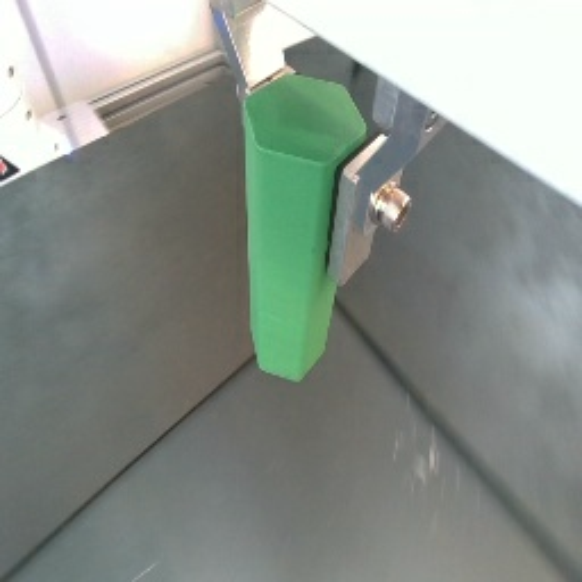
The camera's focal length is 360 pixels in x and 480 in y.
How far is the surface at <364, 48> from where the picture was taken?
0.081 m
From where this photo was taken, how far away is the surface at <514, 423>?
0.319 m
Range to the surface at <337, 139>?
0.127 m
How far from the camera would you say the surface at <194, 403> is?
0.360 m
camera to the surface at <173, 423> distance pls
0.351 m
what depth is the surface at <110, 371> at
0.320 m
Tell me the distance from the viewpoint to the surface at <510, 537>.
0.312 m
